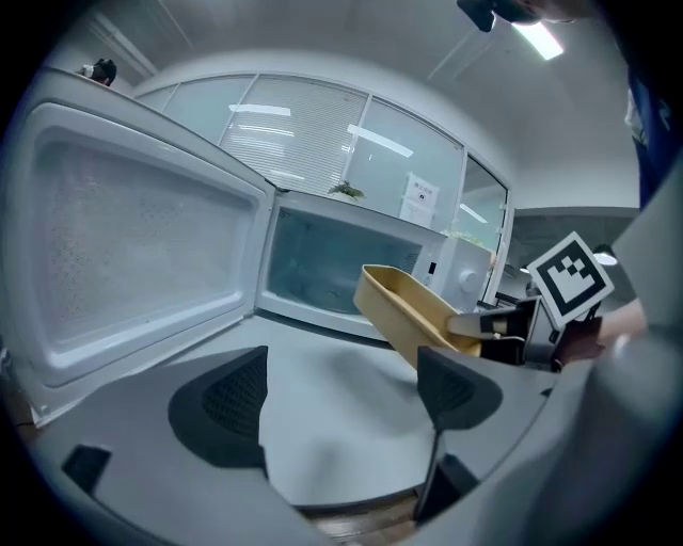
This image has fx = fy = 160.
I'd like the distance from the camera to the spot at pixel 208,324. about 184 mm
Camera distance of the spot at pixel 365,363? about 255 mm
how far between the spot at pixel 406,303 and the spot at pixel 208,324 about 302 mm
